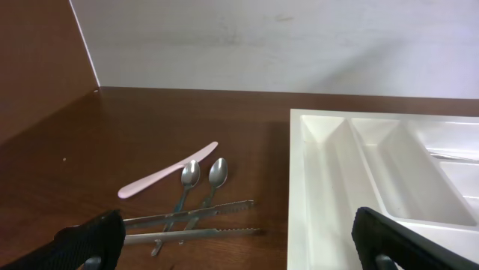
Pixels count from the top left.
(1) How far are the gripper fingertips from the tray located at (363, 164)? Use centimetres. Roughly is fine.
Solution: 26cm.
(2) From the wrist camera view, how far is the knife located at (132, 188) from the fingertips? Use centimetres. Roughly is fine.
Solution: 30cm.
